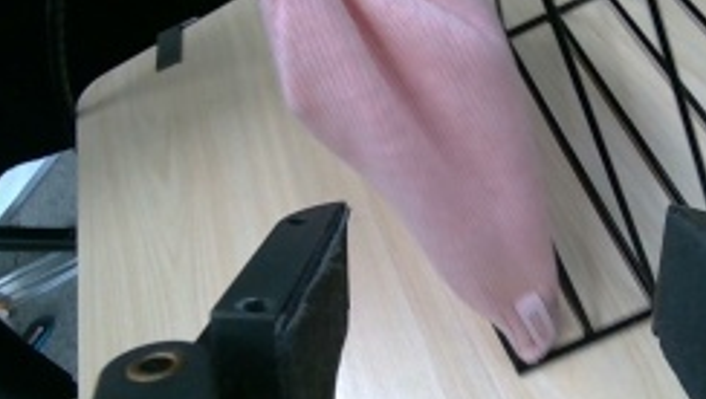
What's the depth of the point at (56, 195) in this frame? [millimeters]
1618 millimeters
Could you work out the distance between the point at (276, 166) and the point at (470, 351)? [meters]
0.172 meters
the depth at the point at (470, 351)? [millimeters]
275 millimeters
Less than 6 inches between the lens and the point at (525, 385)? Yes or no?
no
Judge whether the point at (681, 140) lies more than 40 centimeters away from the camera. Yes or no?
no
